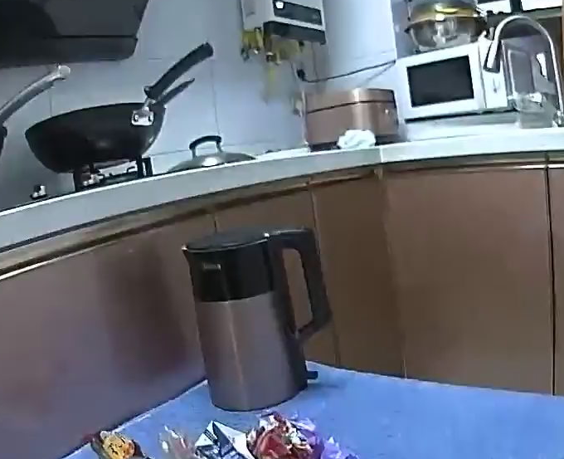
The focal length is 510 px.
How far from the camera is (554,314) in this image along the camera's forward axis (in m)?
1.095

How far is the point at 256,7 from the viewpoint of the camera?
1682mm

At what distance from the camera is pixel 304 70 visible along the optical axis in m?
1.994

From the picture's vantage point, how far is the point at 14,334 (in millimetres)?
611

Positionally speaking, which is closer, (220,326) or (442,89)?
(220,326)

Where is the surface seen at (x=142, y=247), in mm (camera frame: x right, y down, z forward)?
(-219, 23, 782)

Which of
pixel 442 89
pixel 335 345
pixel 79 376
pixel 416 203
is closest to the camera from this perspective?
pixel 79 376

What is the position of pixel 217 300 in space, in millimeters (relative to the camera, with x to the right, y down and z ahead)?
(-88, 94, 691)

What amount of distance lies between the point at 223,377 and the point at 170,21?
4.027 feet

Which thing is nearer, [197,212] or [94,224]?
[94,224]

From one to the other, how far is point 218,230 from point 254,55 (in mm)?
1083

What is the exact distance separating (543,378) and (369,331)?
472 millimetres

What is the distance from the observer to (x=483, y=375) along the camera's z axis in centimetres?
124.7

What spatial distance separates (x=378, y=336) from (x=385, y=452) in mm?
812

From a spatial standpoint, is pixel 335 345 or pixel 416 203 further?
pixel 416 203

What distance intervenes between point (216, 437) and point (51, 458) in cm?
31.0

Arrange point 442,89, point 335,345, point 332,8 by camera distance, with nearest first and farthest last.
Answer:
point 335,345 → point 442,89 → point 332,8

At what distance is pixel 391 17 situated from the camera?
5.933 feet

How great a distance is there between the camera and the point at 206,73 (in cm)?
163.7

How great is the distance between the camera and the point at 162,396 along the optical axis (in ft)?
2.582

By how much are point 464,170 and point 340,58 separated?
962 millimetres

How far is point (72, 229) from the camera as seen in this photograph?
69.2 cm

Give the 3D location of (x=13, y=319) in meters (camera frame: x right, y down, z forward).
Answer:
(-0.365, 0.103, 0.613)
